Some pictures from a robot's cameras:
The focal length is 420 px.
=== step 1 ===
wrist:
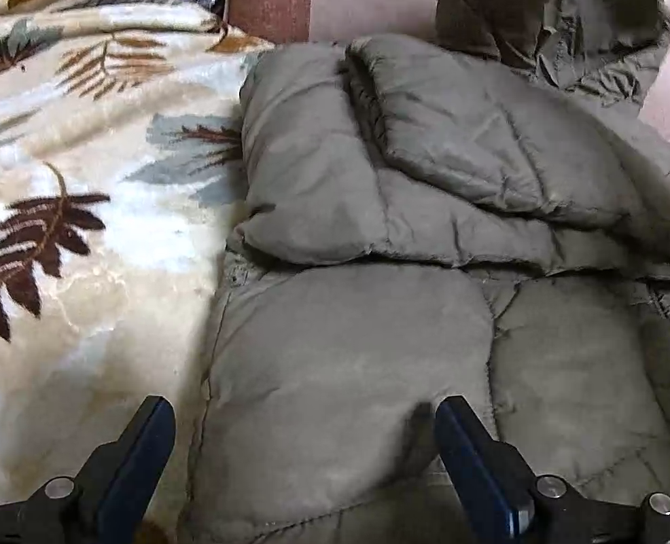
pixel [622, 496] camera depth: 10.6 centimetres
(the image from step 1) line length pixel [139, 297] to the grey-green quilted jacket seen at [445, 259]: 12.8 centimetres
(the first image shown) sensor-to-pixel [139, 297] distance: 16.4 centimetres
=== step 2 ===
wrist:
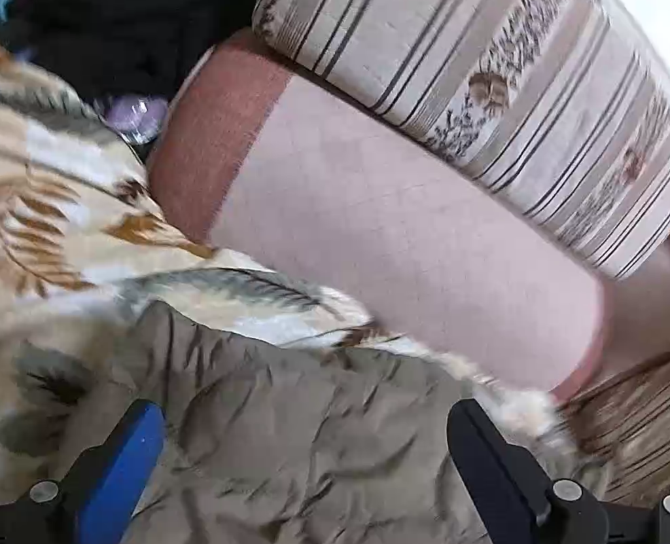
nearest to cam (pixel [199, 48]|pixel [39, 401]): pixel [39, 401]
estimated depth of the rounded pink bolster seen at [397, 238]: 48.7 centimetres
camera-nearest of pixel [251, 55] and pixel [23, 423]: pixel [23, 423]
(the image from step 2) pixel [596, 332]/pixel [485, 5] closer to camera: pixel [485, 5]
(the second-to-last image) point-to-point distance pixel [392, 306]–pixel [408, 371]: 2.6 centimetres
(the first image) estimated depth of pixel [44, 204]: 18.1 centimetres
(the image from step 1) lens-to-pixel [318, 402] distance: 11.9 centimetres
